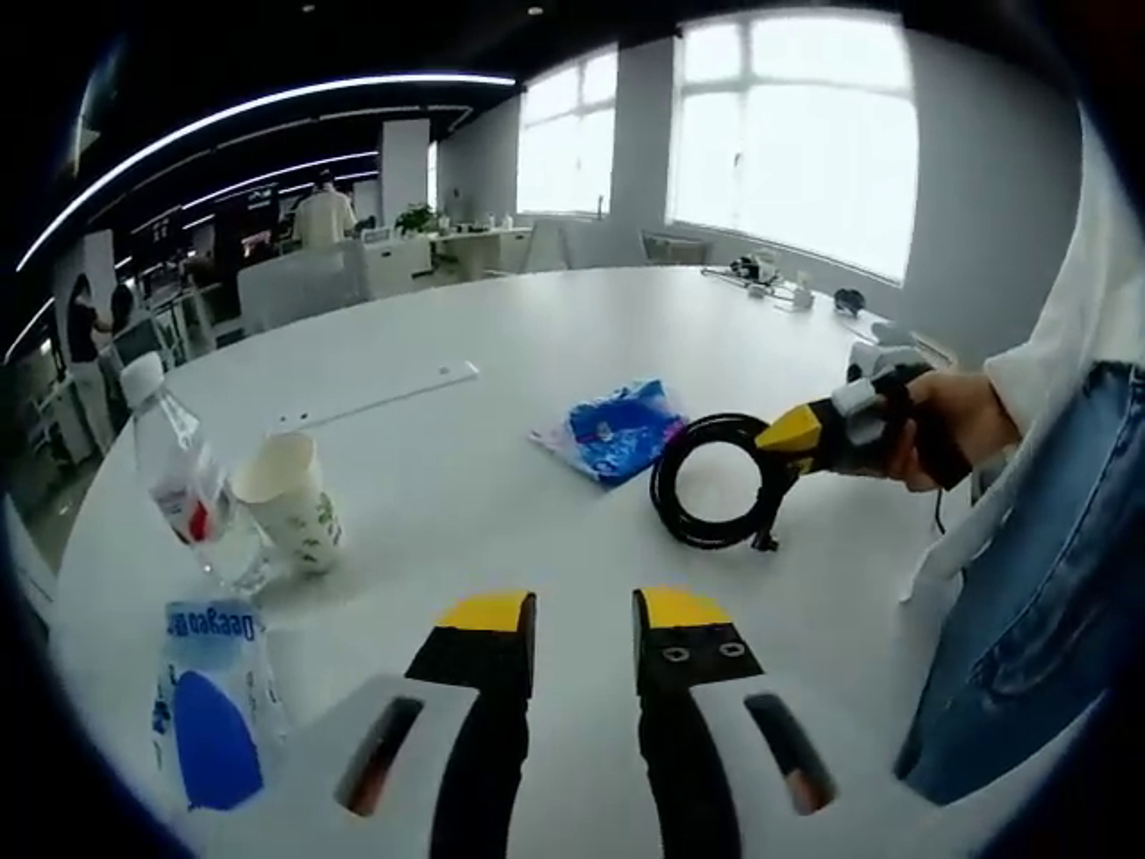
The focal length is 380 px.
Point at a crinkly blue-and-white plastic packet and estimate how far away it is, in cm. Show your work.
Pixel: (610, 437)
Edge pixels: (591, 401), (636, 472)
Size in pixels = sqrt((636 - 591)^2 + (472 - 401)^2) = 84 px
Physical size ≈ 7.5 cm
Distance = focal length * physical size / size in pixels = 380 * 7.5 / 84 = 33.9 cm
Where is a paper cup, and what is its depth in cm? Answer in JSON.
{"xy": [276, 484], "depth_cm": 16.5}
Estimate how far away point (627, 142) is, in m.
2.42
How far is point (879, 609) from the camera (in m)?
0.19
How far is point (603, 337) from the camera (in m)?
0.61
